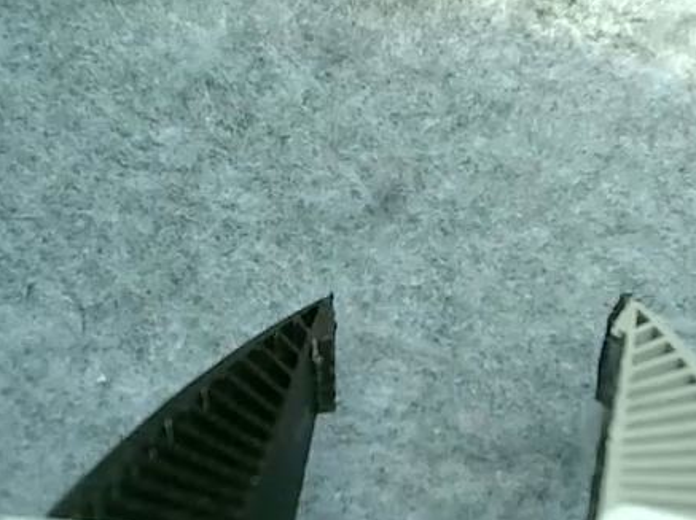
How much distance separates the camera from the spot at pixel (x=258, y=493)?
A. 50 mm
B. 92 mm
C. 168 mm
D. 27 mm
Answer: B
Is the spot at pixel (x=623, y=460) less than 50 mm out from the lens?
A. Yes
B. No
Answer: B
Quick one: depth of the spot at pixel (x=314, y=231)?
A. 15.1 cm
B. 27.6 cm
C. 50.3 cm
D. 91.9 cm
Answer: A
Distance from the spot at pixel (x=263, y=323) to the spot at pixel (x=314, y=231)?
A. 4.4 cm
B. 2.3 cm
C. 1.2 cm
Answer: B
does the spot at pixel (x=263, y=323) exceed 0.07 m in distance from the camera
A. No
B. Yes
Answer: B
